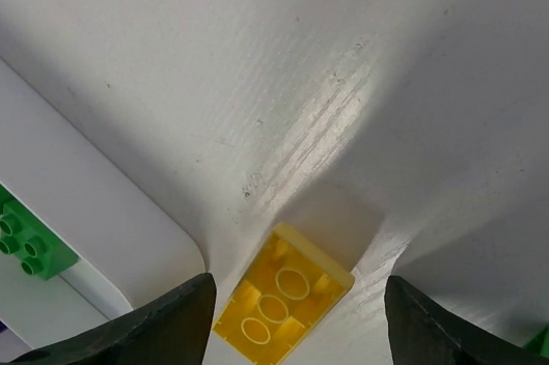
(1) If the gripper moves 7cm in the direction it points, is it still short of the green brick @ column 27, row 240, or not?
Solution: No
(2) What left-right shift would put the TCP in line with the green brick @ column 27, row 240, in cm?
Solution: Left by 13.5cm
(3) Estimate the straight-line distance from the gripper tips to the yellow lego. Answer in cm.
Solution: About 0.4cm
